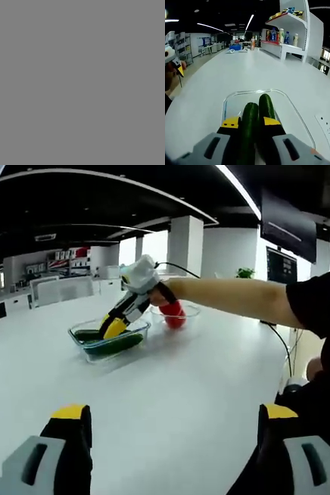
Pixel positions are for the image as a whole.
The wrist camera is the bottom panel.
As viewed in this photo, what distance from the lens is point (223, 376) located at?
0.988 ft

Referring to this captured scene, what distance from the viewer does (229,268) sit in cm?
429.7

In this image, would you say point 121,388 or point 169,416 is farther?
point 121,388

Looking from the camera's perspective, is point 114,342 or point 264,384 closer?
point 264,384

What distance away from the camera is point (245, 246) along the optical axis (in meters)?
3.743

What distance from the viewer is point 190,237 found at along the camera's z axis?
12.176 ft

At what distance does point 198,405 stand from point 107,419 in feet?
0.467

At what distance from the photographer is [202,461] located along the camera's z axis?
14.0 cm

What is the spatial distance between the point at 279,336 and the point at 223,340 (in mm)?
241

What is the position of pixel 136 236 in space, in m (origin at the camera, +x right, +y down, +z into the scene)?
(-1.179, -3.707, 5.541)

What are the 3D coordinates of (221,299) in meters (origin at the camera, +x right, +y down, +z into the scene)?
(0.124, -0.068, 0.333)

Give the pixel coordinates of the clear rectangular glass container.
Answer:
(106, 343)

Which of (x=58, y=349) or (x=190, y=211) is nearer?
(x=58, y=349)

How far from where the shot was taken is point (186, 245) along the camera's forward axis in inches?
150.36

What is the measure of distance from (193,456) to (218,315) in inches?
24.90

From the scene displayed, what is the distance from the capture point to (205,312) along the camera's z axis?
73.5cm

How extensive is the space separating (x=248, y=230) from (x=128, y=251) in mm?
4503

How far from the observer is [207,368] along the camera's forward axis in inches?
12.93
